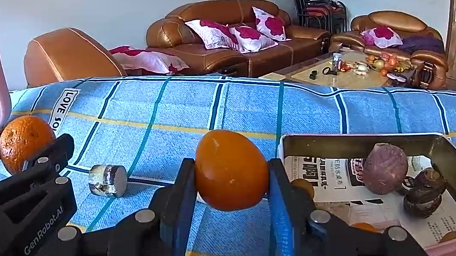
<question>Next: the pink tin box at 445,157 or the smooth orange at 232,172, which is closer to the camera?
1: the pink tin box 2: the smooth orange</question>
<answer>2</answer>
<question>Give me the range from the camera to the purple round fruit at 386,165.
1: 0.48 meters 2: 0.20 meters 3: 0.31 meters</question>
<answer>2</answer>
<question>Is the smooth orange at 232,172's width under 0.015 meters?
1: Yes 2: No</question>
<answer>2</answer>
